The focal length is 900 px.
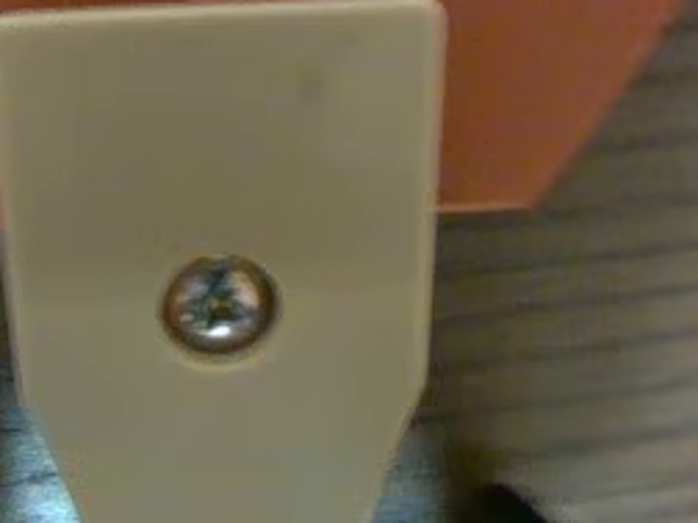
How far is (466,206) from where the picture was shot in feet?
0.276

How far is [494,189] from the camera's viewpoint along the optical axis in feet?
0.276

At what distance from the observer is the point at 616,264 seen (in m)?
0.096

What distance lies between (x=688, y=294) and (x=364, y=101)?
4.9cm

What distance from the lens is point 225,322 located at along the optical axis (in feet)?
0.226

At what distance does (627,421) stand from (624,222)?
0.022 metres

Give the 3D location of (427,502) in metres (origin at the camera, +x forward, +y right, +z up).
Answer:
(0.101, 0.008, -0.026)

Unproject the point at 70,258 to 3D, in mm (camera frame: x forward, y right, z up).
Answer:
(64, -21, 0)

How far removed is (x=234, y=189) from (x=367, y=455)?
0.083 ft

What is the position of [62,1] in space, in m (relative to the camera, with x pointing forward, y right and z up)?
(0.070, -0.023, 0.021)

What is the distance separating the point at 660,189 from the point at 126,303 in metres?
0.055

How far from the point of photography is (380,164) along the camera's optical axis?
0.066 meters

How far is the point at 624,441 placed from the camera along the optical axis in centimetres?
10.3

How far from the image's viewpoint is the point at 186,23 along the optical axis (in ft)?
0.198

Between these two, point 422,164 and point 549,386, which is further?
point 549,386

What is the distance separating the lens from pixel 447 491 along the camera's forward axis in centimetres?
10.1

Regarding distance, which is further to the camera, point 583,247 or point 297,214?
point 583,247

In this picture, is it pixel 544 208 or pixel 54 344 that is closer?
pixel 54 344

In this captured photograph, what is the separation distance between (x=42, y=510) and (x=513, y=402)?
0.168ft

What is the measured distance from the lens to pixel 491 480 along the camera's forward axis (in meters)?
0.102
